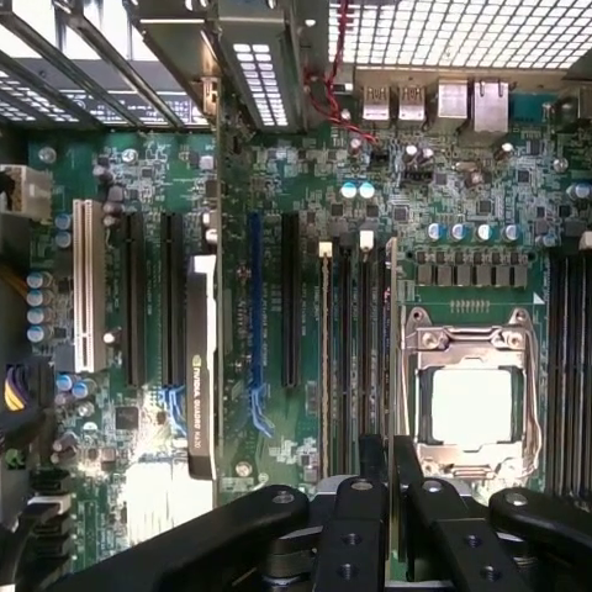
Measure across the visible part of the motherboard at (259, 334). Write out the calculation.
Physical size ≈ 27.2 cm
Edge pixels: (40, 354), (550, 309)
Size in pixels = √((550 − 40)² + (354 − 309)²) = 512 px
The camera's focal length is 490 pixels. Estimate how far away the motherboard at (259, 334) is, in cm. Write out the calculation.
Depth = focal length × physical size ÷ size in pixels = 490 × 27.2 ÷ 512 = 26.0 cm
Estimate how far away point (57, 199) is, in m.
0.25
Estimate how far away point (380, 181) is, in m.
0.26
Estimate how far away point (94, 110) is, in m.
0.22
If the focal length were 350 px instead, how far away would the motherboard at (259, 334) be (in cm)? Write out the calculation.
Depth = focal length × physical size ÷ size in pixels = 350 × 27.2 ÷ 512 = 18.6 cm
